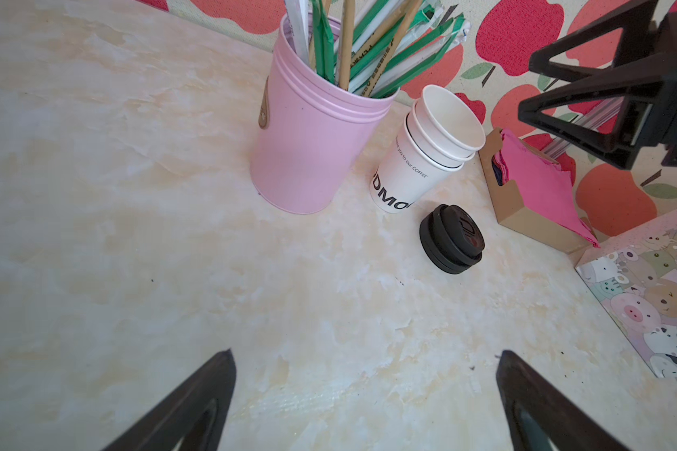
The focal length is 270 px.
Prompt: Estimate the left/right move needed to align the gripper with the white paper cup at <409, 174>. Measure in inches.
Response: right 2.2 inches

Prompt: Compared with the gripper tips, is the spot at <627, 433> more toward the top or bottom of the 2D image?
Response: bottom

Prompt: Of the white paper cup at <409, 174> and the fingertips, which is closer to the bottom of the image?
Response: the fingertips

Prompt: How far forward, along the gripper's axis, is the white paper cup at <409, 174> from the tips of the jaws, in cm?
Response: 23.1 centimeters

